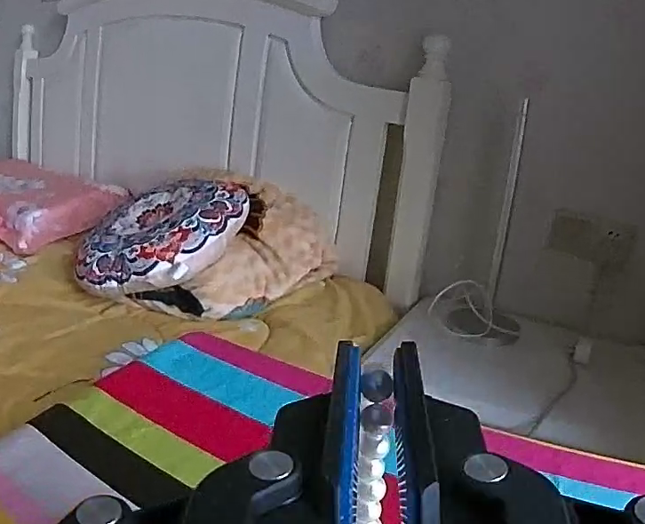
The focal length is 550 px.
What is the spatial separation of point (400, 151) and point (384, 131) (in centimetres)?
5.5

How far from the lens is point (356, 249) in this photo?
122.9 cm

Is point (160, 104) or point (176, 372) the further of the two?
point (160, 104)

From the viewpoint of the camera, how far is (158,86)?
1383mm

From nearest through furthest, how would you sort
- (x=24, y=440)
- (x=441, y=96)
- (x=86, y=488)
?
(x=86, y=488) → (x=24, y=440) → (x=441, y=96)

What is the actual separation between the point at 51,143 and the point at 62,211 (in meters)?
0.52

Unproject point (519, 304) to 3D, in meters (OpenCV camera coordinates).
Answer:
(0.409, 0.092, 1.097)

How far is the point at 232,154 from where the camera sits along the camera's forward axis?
1.32 m

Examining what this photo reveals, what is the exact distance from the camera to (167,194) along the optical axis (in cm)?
114.0

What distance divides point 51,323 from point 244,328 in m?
0.36

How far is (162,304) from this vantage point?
1.02 metres

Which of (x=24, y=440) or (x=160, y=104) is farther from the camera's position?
(x=160, y=104)

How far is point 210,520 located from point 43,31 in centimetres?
202.6

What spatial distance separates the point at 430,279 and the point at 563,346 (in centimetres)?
32.6

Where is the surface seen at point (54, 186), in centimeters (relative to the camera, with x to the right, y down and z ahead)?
(-78.2, -20.5, 145.4)

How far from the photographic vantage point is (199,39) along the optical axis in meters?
1.29

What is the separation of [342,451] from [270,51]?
4.067 feet

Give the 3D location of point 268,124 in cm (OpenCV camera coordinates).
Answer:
(-12.8, -31.8, 125.4)

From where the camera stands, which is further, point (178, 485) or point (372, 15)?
point (372, 15)

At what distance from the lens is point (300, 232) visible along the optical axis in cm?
117.6

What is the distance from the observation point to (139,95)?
142.2cm

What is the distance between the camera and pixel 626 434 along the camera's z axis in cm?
71.9

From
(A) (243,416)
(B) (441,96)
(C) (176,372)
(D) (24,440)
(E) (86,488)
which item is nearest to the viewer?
(E) (86,488)
